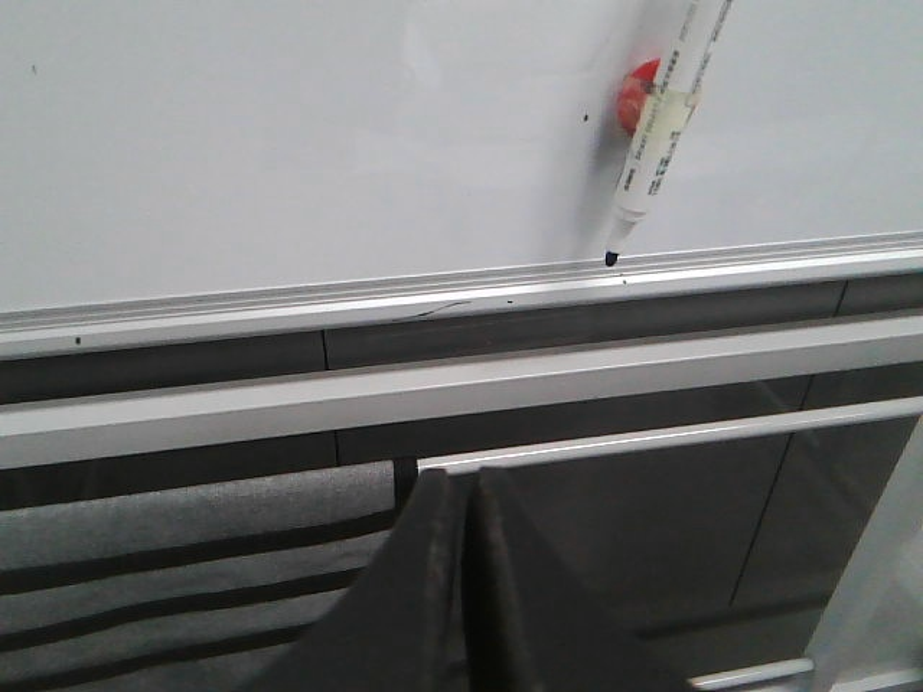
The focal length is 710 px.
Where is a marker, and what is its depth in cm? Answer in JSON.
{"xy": [671, 101], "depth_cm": 23.5}
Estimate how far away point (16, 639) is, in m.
0.361
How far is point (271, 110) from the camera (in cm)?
24.1
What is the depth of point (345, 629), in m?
0.069
